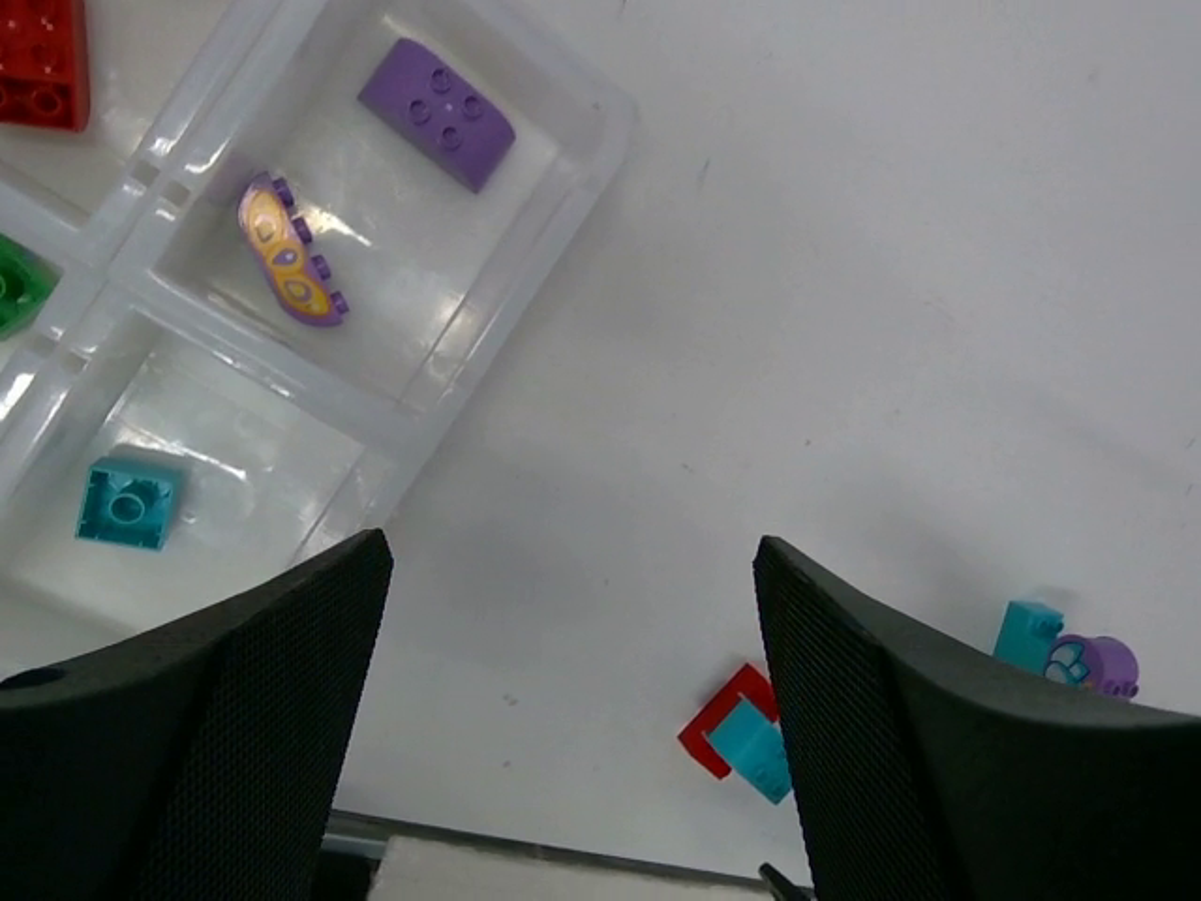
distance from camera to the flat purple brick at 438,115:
30.6 cm
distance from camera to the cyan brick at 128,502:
30.5 cm
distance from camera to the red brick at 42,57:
26.0 cm
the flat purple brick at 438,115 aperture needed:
3.4 cm
